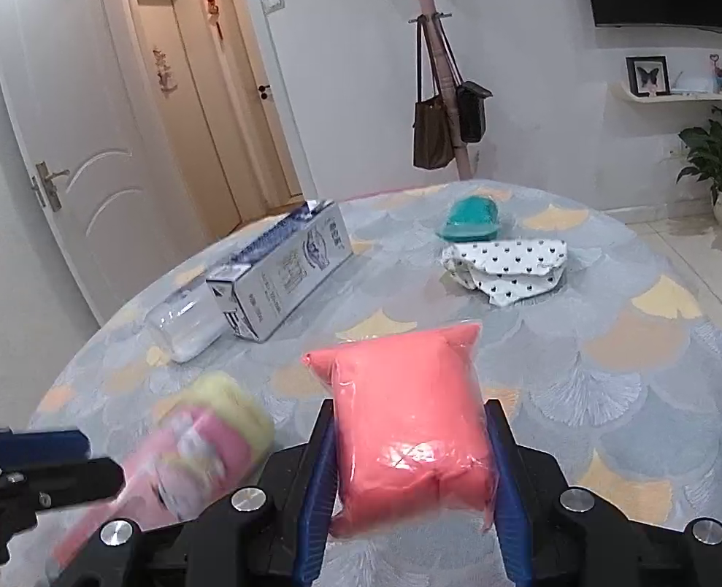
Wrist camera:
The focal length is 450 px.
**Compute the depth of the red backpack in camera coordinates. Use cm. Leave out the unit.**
Can't see any red backpack

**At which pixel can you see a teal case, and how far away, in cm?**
column 471, row 219, 35.4 cm

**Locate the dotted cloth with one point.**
column 514, row 264

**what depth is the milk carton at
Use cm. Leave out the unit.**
35.4

